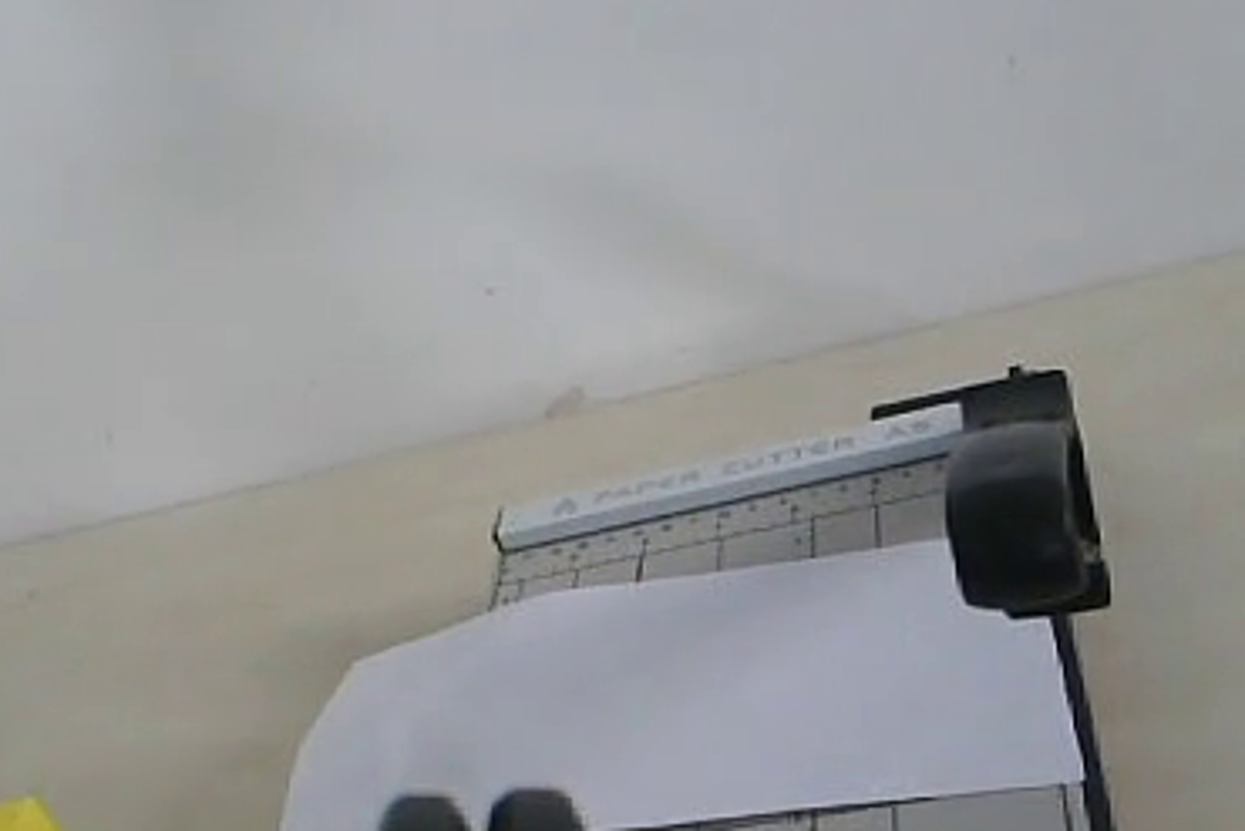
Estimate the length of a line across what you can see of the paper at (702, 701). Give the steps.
Real size ≈ 23.2 cm
Edge pixels: (301, 754), (1055, 655)
Size in the image = √((1055 − 301)² + (754 − 655)²) = 760 px
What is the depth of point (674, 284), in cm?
69.2
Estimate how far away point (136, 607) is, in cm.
74.2
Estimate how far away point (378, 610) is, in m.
0.66
